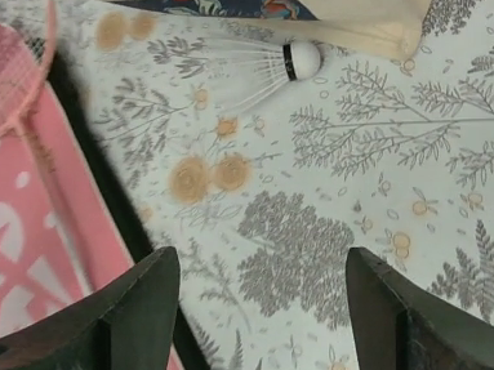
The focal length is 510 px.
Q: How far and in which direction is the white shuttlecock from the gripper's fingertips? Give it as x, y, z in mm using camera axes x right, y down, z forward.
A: [-6, -120, 248]
